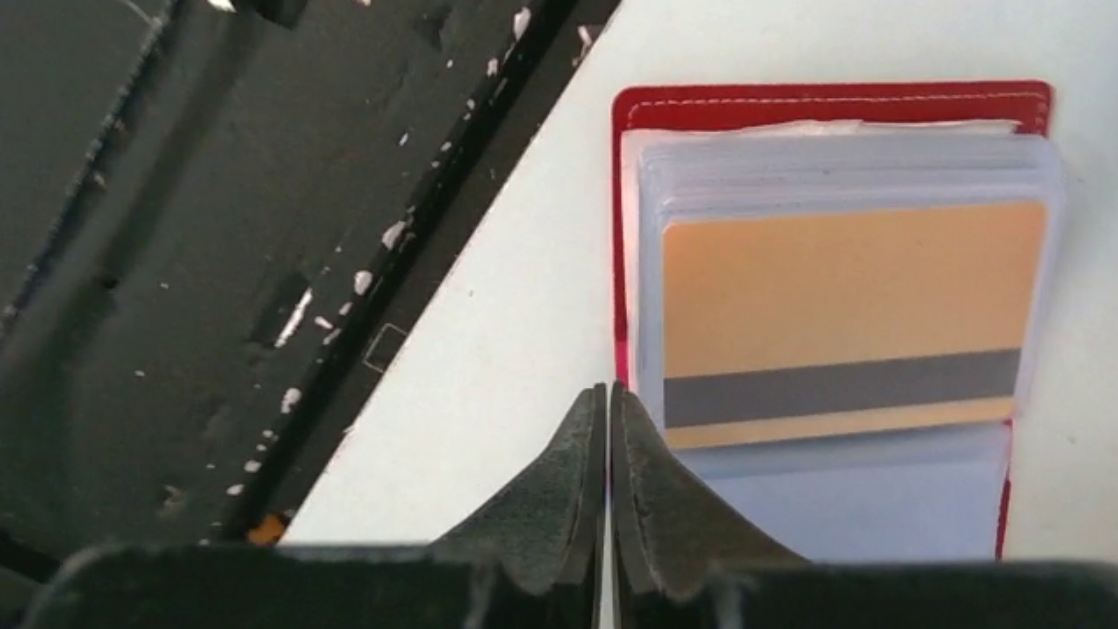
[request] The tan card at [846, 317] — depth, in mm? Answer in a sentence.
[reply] The tan card at [846, 317] is at a depth of 166 mm.
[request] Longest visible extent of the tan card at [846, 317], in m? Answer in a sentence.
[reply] At full length, the tan card at [846, 317] measures close to 0.084 m.
